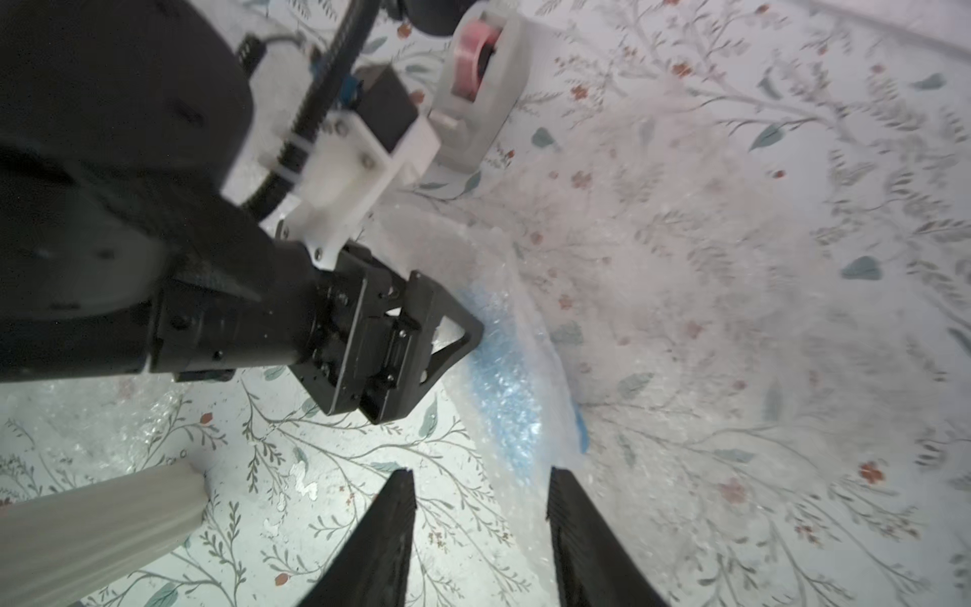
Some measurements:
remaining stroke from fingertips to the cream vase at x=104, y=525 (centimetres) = 6.3
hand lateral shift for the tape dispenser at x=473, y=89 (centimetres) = left: 0.9
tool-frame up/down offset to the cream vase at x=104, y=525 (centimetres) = down: 12.2
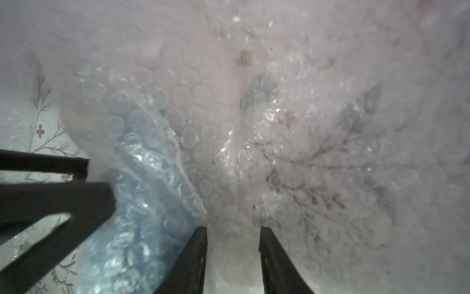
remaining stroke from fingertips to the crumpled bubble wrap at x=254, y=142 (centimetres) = 3.6
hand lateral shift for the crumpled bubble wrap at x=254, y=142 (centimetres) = right: 1.3
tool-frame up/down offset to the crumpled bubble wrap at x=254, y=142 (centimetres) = up: 3.9
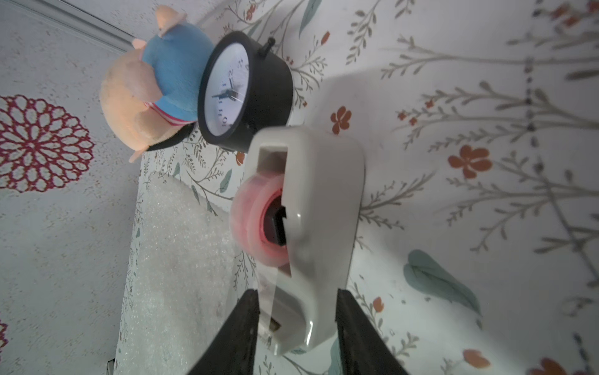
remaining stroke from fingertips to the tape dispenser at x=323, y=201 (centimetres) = 2.8
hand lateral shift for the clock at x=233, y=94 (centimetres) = left: 5.6
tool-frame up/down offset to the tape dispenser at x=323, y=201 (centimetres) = up: 3.4
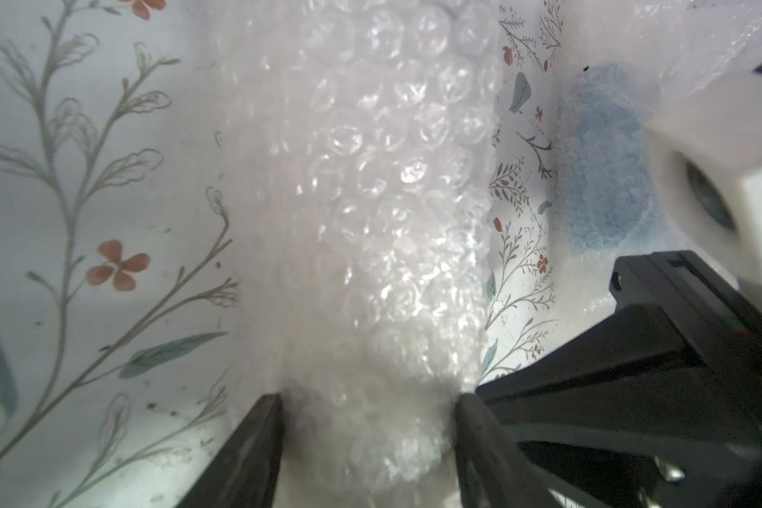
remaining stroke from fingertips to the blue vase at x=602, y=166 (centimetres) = 15.6
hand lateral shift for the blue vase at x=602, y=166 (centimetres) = right: 15.2
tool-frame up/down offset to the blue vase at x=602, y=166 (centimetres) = up: 1.5
